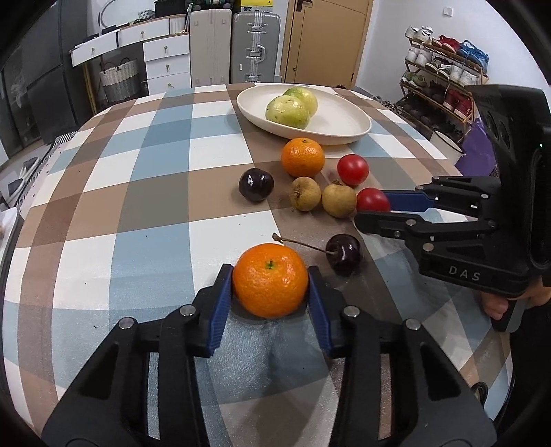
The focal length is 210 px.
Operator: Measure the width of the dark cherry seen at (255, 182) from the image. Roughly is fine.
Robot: 3 cm
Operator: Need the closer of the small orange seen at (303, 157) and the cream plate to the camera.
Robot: the small orange
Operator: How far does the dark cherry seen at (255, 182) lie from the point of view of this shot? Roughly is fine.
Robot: 16 cm
